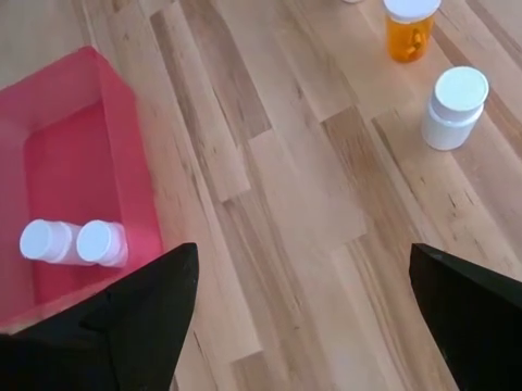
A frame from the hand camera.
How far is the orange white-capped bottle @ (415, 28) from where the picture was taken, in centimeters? approximately 29.4 centimeters
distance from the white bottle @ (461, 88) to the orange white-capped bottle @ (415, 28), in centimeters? approximately 7.9 centimeters
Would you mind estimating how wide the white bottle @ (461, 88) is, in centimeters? approximately 3.8 centimeters
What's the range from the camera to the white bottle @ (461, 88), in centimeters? approximately 24.9 centimeters
